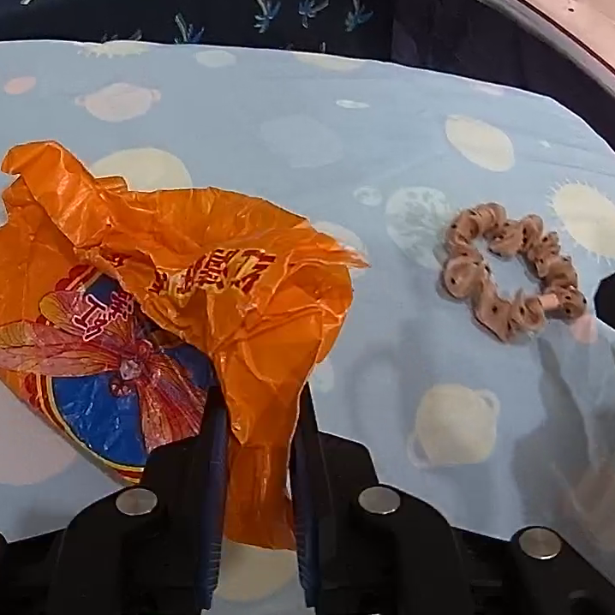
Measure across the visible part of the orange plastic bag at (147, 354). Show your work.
True size ~ 8.2 cm
Opposite edges: (94, 455), (233, 192)
Size in the image = sqrt((233 - 94)**2 + (455 - 192)**2) = 297 px
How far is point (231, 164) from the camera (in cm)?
24.2
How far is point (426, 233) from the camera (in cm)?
23.4
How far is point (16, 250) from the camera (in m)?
0.154
